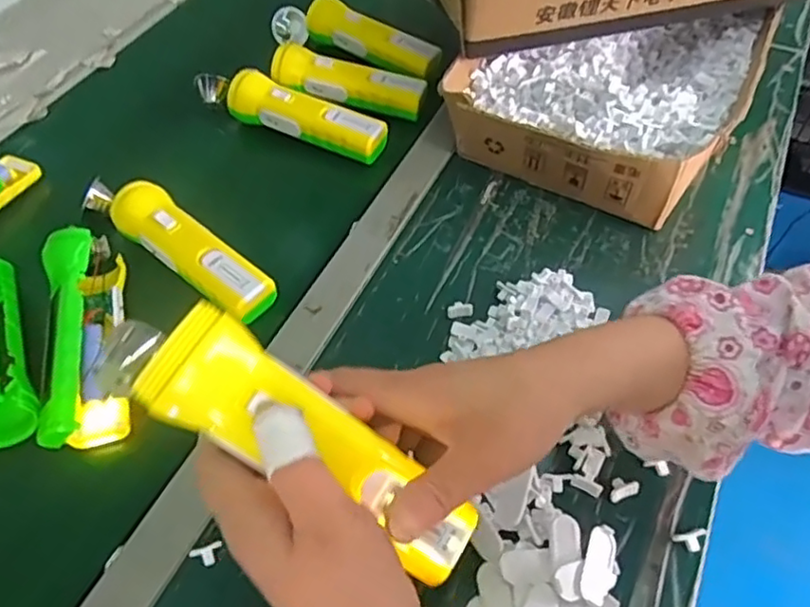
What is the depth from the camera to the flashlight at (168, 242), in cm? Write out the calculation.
Edge pixels: (96, 178), (271, 306)
True size across the view: about 18.8 cm
Apparent size = sqrt((271 - 96)^2 + (306 - 178)^2) = 217 px
Focal length: about 640 px
Depth = focal length * true size / apparent size = 640 * 18.8 / 217 = 55.4 cm
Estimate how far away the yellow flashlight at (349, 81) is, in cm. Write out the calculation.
Edge pixels: (271, 60), (422, 103)
True size across the view: about 16.8 cm
Apparent size = sqrt((422 - 271)^2 + (103 - 60)^2) = 157 px
Depth = focal length * true size / apparent size = 640 * 16.8 / 157 = 68.5 cm
